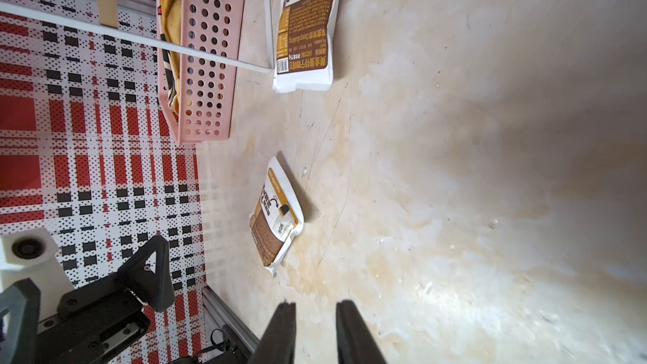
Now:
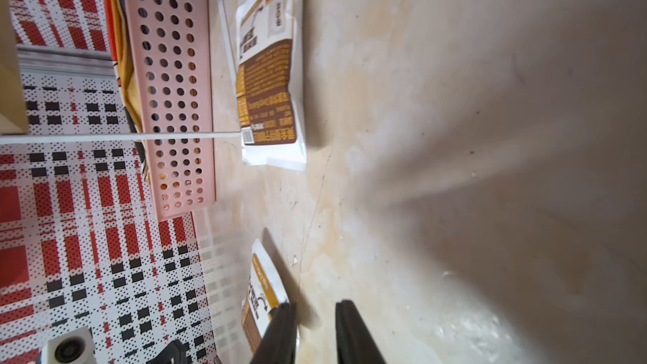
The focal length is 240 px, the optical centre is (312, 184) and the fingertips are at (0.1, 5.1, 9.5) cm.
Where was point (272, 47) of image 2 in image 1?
out of view
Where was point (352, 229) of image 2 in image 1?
[356, 136]
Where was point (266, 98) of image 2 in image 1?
[306, 33]
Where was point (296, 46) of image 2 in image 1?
out of view
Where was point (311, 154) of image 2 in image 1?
[333, 82]
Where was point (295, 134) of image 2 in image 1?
[326, 61]
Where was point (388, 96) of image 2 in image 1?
[395, 39]
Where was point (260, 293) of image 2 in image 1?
[273, 195]
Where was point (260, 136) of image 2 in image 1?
[295, 65]
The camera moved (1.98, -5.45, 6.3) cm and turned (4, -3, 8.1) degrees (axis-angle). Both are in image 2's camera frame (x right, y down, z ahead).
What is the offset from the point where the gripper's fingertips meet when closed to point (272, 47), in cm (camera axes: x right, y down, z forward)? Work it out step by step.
In image 1: out of view, so can't triangulate
Estimated depth: about 14.4 cm
Right of the camera: about -2.4 cm
Down from the camera: about -7.6 cm
Offset = (right, down, depth) - fingertips = (-2.4, -7.6, 14.4) - (0.1, 5.1, 9.5) = (-2.5, -12.7, 4.9) cm
If I closed now, would that point be between the fingertips? no
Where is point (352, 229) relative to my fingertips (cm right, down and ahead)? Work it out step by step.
In image 1: (356, 136)
Lens distortion: small, but non-square pixels can throw off triangulation
Estimated depth: about 14.2 cm
Right of the camera: about 2.3 cm
Down from the camera: about 2.5 cm
Offset = (right, down, depth) - fingertips = (2.3, 2.5, 14.2) - (0.1, 5.1, 9.5) = (2.2, -2.6, 4.7) cm
If I closed now, would that point be between the fingertips? no
